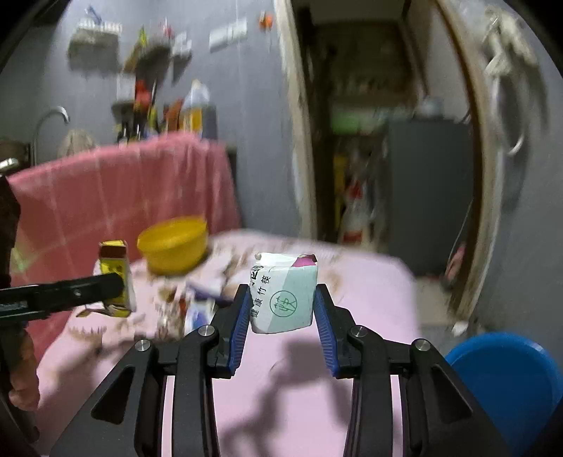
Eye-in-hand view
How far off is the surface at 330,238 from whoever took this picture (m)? 1.614
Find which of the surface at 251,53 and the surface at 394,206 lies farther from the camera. surface at 394,206
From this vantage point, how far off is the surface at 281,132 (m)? 0.666
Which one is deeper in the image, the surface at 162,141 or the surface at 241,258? surface at 162,141
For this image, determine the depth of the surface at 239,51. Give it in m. 0.587
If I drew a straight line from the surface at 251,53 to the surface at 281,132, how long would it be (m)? 0.350
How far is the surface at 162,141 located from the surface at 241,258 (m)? 0.355
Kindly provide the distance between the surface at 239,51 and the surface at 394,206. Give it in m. 0.969
